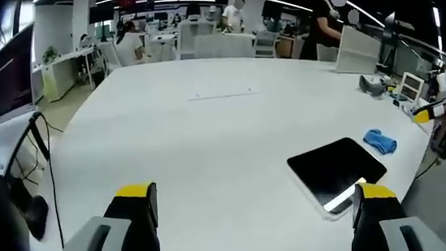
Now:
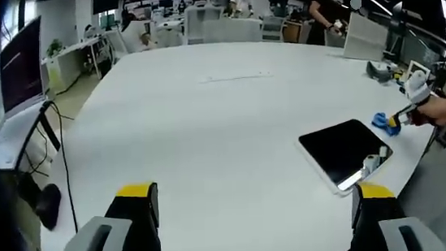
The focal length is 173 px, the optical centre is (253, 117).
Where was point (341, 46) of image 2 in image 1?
[334, 61]
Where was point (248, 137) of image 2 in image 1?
[235, 159]
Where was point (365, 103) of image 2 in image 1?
[358, 119]
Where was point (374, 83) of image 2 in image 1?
[368, 97]
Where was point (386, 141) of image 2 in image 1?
[379, 159]
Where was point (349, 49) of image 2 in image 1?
[342, 64]
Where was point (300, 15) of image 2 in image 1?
[293, 29]
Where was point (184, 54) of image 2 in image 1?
[176, 69]
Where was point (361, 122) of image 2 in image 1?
[353, 140]
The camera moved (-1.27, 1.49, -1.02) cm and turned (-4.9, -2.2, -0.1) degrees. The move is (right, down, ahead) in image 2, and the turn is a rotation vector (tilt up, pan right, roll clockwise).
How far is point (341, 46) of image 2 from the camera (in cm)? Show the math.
In image 1: (334, 61)
Lens distortion: too large to triangulate
Depth ≈ 156.0 cm
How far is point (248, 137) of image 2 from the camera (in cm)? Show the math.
In image 1: (235, 159)
Lens distortion: small
With the camera's turn undone = (235, 159) rotated by (4.9, 2.2, 0.1) degrees = (242, 143)
Shift in x = 242 − 248 = -6 px, too small to triangulate
Depth ≈ 38.0 cm
